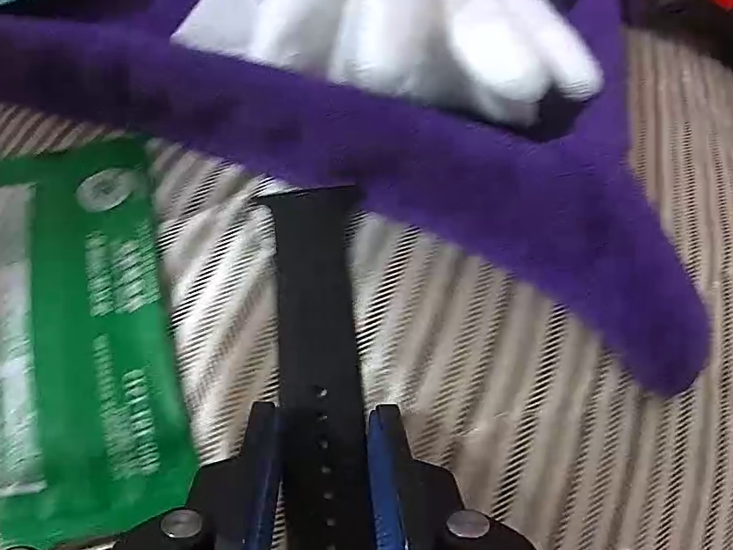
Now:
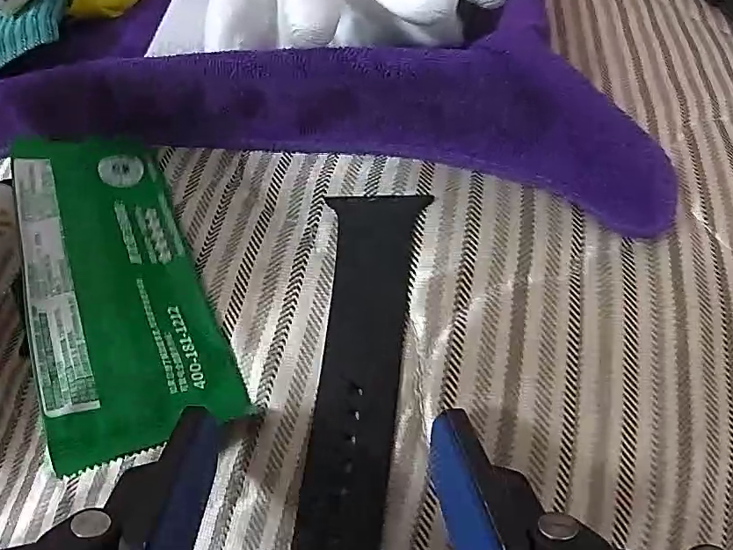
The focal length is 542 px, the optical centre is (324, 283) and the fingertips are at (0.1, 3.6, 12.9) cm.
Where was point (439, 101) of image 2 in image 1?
[492, 191]
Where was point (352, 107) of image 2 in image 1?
[397, 169]
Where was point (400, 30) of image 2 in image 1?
[471, 95]
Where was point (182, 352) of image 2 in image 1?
[134, 430]
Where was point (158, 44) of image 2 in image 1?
[193, 24]
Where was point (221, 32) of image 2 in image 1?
[272, 38]
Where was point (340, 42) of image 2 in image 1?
[404, 93]
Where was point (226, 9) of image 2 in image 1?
[284, 13]
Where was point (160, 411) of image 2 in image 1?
[102, 499]
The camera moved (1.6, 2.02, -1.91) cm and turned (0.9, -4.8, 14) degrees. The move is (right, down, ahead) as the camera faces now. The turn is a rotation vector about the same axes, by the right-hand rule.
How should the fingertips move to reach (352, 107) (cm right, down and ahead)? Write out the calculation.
Match in image 1: (397, 169)
Lens distortion: small
With the camera's turn undone = (397, 169) rotated by (-0.9, 4.8, -14) degrees = (414, 156)
Shift in x = 414 - 352 = 62 px
Pixels from centre = 414 - 324 = 90 px
Depth = (focal length × move right - pixels from centre × move ahead) / shift = (542 × 1.6 - 90 × (-1.91)) / 62 = (867.2 - (-171.9)) / 62 = 1039.1 / 62 = 16.8 cm
Right of the camera = (x - centre x) × depth / focal length = (352 - 324) × 16.8 / 542 = 0.9 cm
Down from the camera = (y - centre y) × depth / focal length = (107 - 283) × 16.8 / 542 = -5.5 cm
Offset = (right, down, depth) - fingertips = (0.9, -5.5, 16.8) - (0.1, 3.6, 12.9) = (0.8, -9.1, 3.9) cm
Would the fingertips close on that exact spot? no
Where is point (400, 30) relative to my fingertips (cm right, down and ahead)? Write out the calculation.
Match in image 1: (471, 95)
Lens distortion: noticeable, but triangulation still works here
With the camera's turn undone = (471, 95) rotated by (-0.9, 4.8, -14) degrees = (469, 64)
Shift in x = 469 - 400 = 69 px
Pixels from centre = 469 - 324 = 145 px
Depth = (focal length × move right - pixels from centre × move ahead) / shift = (542 × 1.6 - 145 × (-1.91)) / 69 = (867.2 - (-276.95)) / 69 = 1144.15 / 69 = 16.6 cm
Right of the camera ≈ 2.5 cm
Down from the camera ≈ -8.5 cm
Offset = (right, down, depth) - fingertips = (2.5, -8.5, 16.6) - (0.1, 3.6, 12.9) = (2.4, -12.1, 3.7) cm
Would the fingertips close on that exact spot? no
